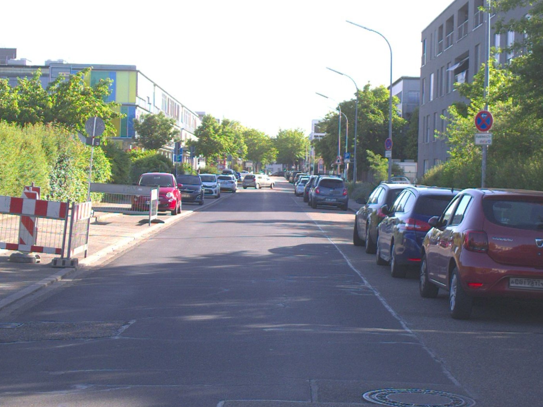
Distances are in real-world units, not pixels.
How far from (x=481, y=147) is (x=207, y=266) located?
2044 centimetres

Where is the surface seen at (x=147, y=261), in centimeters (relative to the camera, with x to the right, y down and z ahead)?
(-221, 103, 2375)

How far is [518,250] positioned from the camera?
1482 centimetres

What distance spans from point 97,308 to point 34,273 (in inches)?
200

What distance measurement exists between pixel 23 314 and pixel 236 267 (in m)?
7.14

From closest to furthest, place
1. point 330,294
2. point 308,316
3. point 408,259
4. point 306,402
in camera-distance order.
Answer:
point 306,402 → point 308,316 → point 330,294 → point 408,259

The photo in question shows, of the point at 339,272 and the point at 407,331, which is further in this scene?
the point at 339,272

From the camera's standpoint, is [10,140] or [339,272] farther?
[10,140]

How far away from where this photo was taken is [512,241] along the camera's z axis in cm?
1486

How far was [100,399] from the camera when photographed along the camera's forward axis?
9.16 meters

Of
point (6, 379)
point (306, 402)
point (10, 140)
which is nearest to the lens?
point (306, 402)

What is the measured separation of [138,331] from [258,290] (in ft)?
15.2

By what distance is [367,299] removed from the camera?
56.6 feet

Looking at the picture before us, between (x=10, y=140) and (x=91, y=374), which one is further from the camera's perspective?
(x=10, y=140)

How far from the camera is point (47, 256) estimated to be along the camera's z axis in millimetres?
22314

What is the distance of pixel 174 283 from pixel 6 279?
8.19 ft

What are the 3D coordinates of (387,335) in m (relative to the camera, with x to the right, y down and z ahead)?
(1.14, 1.29, 13.22)

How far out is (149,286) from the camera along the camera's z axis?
1881cm

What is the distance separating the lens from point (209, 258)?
81.2ft

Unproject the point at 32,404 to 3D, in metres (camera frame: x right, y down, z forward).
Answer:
(-1.65, 1.38, 9.18)

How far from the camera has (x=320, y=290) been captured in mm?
18209

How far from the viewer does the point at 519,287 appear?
581 inches

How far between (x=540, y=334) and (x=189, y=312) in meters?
3.91
